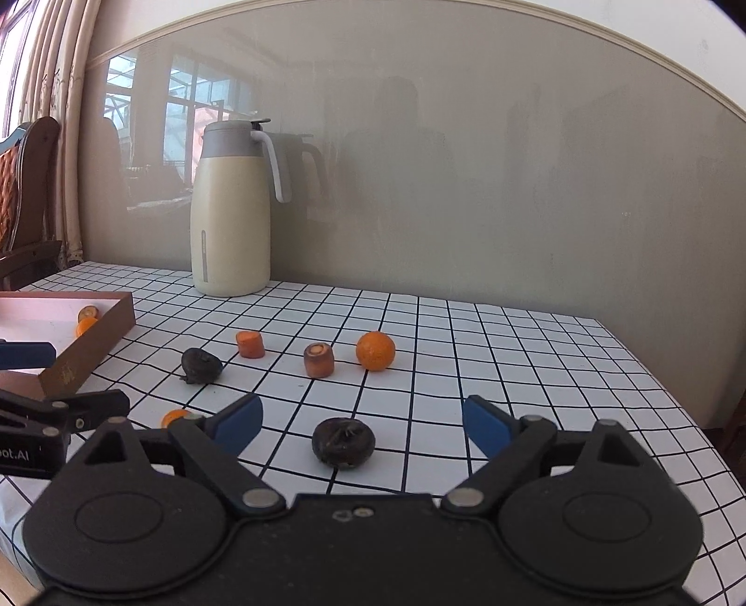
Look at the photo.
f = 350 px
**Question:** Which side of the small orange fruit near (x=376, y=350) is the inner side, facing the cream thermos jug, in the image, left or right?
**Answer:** Left

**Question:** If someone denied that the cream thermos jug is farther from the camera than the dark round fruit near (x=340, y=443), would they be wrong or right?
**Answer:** Wrong

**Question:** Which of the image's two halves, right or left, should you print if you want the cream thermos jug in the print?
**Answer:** Left

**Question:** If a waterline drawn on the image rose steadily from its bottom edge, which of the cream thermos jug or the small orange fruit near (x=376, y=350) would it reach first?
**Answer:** The small orange fruit

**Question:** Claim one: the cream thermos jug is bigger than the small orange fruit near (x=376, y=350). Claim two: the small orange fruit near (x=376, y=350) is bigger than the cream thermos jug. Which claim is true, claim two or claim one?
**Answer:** Claim one

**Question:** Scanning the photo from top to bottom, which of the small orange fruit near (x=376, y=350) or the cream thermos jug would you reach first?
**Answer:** The cream thermos jug

